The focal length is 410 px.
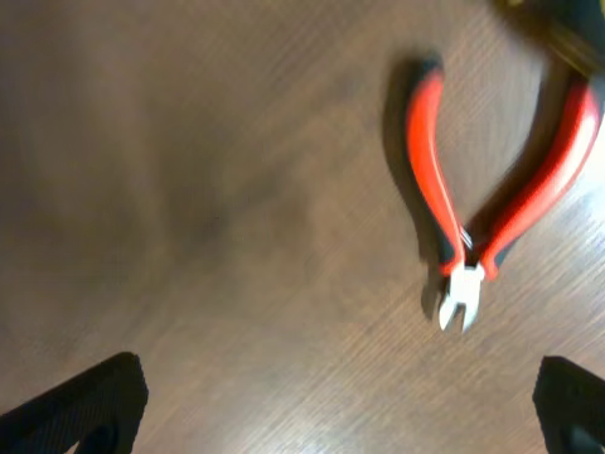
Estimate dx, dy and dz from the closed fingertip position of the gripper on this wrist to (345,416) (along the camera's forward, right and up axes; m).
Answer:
(0.108, 0.014, -0.060)

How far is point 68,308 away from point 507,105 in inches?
8.39

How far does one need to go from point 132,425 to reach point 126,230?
0.109 metres

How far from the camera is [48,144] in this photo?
17.9 centimetres

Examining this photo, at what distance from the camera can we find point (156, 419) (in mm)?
218

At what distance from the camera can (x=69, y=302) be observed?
20.2cm

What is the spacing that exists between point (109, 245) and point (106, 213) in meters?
0.015

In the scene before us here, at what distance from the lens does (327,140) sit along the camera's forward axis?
0.162 meters

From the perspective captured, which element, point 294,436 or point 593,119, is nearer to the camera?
point 593,119

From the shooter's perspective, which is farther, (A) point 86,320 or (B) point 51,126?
(A) point 86,320

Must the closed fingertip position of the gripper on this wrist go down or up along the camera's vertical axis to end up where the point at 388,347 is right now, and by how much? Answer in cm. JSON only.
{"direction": "down", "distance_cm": 2.1}

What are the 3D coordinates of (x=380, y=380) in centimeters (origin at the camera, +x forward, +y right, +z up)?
(19.3, 3.7, -7.3)

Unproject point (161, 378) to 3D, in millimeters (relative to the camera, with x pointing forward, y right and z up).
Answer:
(209, -69, -75)

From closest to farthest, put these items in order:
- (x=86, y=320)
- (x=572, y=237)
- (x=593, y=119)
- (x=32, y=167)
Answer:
(x=593, y=119), (x=572, y=237), (x=32, y=167), (x=86, y=320)

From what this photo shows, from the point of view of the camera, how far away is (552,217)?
0.159 metres

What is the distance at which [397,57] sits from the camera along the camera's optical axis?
0.491 feet

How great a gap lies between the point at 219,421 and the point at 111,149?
14.1 centimetres

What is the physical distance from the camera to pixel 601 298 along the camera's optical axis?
166 millimetres

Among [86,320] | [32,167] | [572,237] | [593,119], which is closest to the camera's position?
[593,119]

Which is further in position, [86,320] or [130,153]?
[86,320]

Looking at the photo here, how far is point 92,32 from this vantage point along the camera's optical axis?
16.3 cm

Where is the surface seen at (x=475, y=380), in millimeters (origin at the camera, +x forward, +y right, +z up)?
(187, 82, -73)

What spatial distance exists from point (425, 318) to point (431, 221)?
0.046 meters

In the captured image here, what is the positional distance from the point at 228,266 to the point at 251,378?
0.059 m

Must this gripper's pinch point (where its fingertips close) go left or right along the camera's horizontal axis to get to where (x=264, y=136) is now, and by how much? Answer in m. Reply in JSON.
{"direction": "left", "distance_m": 0.023}

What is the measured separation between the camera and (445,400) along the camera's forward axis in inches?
7.56

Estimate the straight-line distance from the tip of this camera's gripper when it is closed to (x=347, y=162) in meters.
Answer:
0.093
